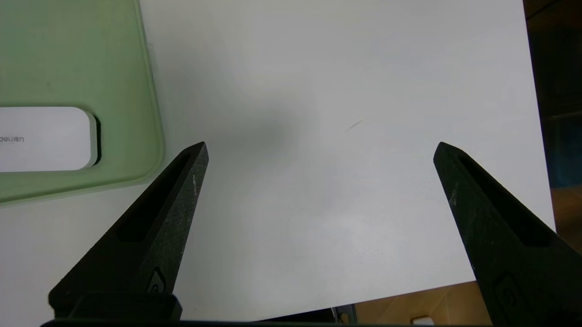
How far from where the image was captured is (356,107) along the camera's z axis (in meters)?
0.319

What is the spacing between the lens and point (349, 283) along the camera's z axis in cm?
31.9

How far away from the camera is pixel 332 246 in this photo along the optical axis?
0.319 m

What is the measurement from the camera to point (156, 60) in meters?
0.316

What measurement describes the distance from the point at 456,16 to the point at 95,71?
0.392m

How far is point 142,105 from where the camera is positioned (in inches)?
12.32

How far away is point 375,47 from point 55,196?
375 millimetres

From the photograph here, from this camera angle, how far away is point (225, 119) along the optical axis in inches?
12.49

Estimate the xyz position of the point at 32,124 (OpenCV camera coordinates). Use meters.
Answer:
(-0.243, -0.037, 0.281)

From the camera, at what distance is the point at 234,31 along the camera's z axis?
0.318 metres

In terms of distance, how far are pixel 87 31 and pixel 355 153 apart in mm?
309

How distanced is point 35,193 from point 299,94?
0.296 metres

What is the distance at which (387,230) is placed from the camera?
0.320 meters

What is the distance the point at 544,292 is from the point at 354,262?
26.9cm

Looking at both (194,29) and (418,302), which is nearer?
(194,29)

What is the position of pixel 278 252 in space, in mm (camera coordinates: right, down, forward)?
(-13, 96, 318)

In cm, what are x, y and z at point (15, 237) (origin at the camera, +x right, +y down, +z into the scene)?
(-28.9, 7.8, 31.4)

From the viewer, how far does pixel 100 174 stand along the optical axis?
31.3 centimetres

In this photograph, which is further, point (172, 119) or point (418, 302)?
point (418, 302)

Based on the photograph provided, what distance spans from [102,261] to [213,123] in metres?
0.261
